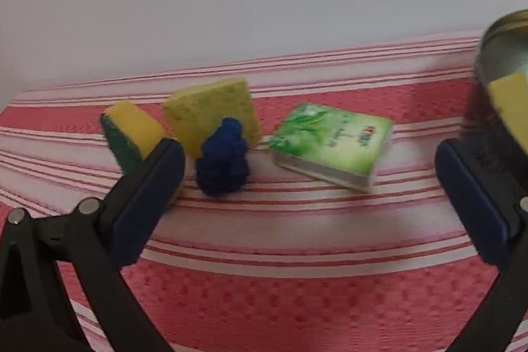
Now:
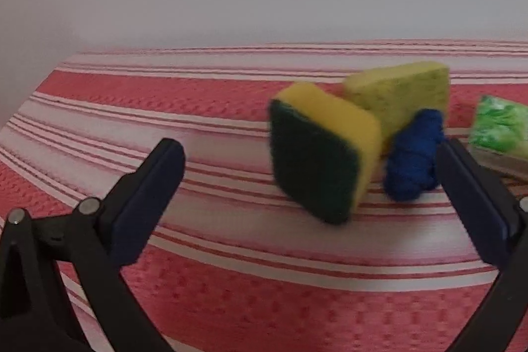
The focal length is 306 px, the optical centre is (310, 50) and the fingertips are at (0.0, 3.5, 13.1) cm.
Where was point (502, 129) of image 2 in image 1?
[303, 134]
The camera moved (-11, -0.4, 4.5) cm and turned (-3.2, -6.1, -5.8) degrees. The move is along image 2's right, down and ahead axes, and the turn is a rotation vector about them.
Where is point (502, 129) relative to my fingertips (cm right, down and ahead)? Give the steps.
Same point in image 1: (303, 134)
Lens distortion: too large to triangulate
Estimated depth ≈ 16.1 cm
Right of the camera ≈ 12.1 cm
Down from the camera ≈ 5.0 cm
From the fingertips = (right, down, depth) - fingertips = (12.1, 5.0, 16.1) - (0.0, 3.5, 13.1) = (12.1, 1.5, 3.0) cm
Between the fingers? no
